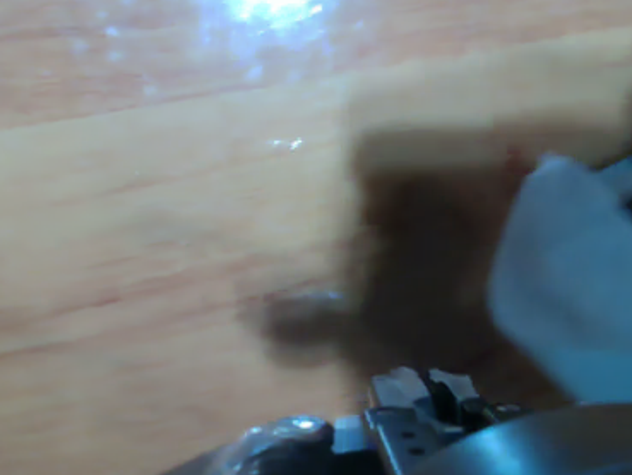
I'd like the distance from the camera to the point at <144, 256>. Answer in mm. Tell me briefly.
Looks like 344 mm.
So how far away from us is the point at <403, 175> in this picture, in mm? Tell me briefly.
I'd estimate 337 mm.
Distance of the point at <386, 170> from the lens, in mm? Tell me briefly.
Estimated at 336 mm.
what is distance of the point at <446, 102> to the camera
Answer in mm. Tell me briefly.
330 mm.
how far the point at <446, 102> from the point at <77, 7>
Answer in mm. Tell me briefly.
159 mm or so.
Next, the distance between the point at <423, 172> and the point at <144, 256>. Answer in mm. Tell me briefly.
I'd say 129 mm.
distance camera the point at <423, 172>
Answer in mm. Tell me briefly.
Somewhere near 337 mm.
